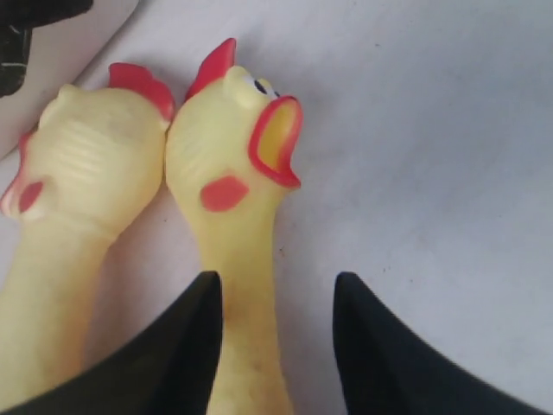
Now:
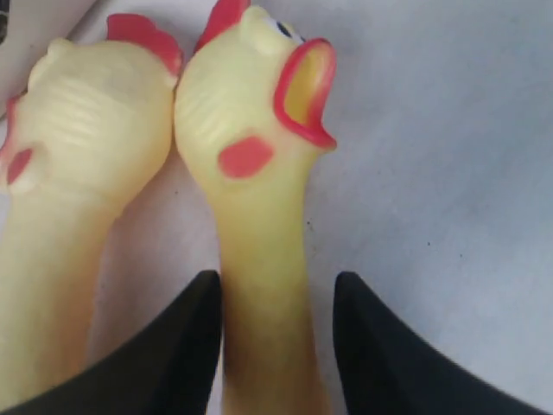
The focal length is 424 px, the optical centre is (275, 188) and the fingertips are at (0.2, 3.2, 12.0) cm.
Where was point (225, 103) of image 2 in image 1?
[209, 147]
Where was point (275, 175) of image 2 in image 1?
[248, 209]
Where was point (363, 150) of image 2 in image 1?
[328, 186]
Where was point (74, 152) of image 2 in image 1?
[79, 186]
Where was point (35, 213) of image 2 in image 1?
[44, 238]
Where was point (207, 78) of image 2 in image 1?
[195, 125]
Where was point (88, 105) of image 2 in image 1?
[92, 146]
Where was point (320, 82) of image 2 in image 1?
[289, 132]
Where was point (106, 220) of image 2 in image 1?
[104, 244]
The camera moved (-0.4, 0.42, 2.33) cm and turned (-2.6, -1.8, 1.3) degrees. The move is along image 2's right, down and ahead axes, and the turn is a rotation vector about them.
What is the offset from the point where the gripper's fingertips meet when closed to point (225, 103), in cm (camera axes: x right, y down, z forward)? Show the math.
In image 1: (209, 147)
Lens distortion: small
Corrected for the turn = (209, 147) rotated by (2.6, 1.8, -1.3) degrees = (221, 129)
Parallax in y = 129 − 103 = 26 px
Pixels from centre = 129 − 188 = -59 px
Depth = (focal length × move down − pixels from centre × move ahead) ÷ parallax = (424 × 0.42 − (-59) × 2.33) ÷ 26 = (178.08 − (-137.47)) ÷ 26 = 315.55 ÷ 26 = 12.1 cm
Right of the camera = (x − centre x) × depth ÷ focal length = (225 − 275) × 12.1 ÷ 424 = -1.4 cm
Down from the camera = (y − centre y) × depth ÷ focal length = (103 − 188) × 12.1 ÷ 424 = -2.4 cm
From the fingertips = (right, down, depth) − fingertips = (-1.4, -2.4, 12.1) − (0.2, 3.2, 12.0) = (-1.6, -5.6, 0.1) cm
Between the fingers? no
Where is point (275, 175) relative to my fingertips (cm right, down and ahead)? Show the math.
In image 1: (248, 209)
Lens distortion: small
Corrected for the turn = (248, 209) rotated by (2.6, 1.8, -1.3) degrees = (262, 190)
Parallax in y = 190 − 175 = 15 px
Pixels from centre = 190 − 188 = 2 px
Depth = (focal length × move down − pixels from centre × move ahead) ÷ parallax = (424 × 0.42 − 2 × 2.33) ÷ 15 = (178.08 − 4.66) ÷ 15 = 173.42 ÷ 15 = 11.6 cm
Right of the camera = (x − centre x) × depth ÷ focal length = (275 − 275) × 11.6 ÷ 424 = 0.0 cm
Down from the camera = (y − centre y) × depth ÷ focal length = (175 − 188) × 11.6 ÷ 424 = -0.4 cm
From the fingertips = (right, down, depth) − fingertips = (0.0, -0.4, 11.6) − (0.2, 3.2, 12.0) = (-0.2, -3.6, -0.4) cm
Between the fingers? no
